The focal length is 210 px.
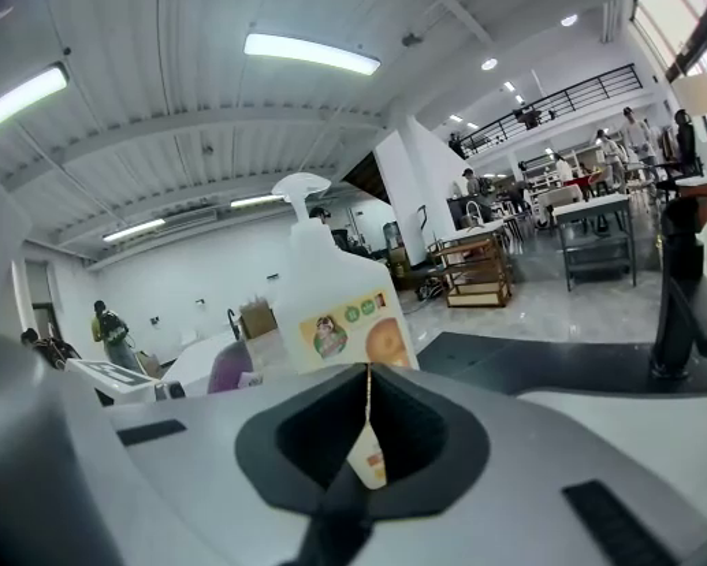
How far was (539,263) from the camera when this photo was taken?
6.042 ft

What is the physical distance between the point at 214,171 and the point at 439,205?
359.0 centimetres

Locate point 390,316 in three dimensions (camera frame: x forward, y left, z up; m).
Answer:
(0.163, -0.029, -0.027)

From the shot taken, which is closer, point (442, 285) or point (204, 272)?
point (442, 285)

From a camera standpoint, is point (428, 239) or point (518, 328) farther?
point (428, 239)

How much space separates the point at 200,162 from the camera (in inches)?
93.62

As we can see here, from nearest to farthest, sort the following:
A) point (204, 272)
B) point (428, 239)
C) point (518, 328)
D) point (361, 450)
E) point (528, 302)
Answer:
point (361, 450)
point (518, 328)
point (528, 302)
point (428, 239)
point (204, 272)

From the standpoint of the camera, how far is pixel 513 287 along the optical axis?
6.691 ft

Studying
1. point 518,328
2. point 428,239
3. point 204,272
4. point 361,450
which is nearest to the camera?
point 361,450

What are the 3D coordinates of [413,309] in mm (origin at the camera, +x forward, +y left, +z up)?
(2716, -808, -369)

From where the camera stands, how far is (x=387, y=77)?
6.056 ft

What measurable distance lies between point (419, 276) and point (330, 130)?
9.284ft

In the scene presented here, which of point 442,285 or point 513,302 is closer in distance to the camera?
point 513,302

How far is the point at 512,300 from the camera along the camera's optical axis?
5.984 feet

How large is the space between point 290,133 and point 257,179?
1.26m

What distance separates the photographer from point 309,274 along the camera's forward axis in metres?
0.15

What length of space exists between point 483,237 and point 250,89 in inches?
117.21

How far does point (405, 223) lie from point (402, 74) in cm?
232.7

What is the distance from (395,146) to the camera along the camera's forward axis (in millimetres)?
3381

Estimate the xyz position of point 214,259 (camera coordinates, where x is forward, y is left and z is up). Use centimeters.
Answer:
(432.4, 324.7, 50.1)

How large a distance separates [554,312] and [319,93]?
11.134 ft

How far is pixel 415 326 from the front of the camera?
2.24 metres

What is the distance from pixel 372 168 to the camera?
4.07 metres
